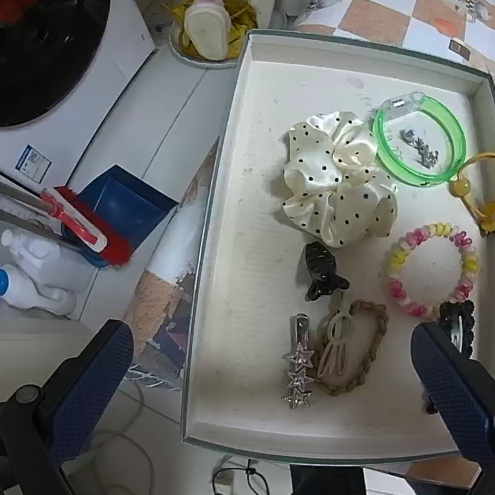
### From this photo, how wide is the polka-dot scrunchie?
64 mm

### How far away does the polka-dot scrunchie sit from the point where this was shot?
194 mm

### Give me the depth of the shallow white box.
225 mm

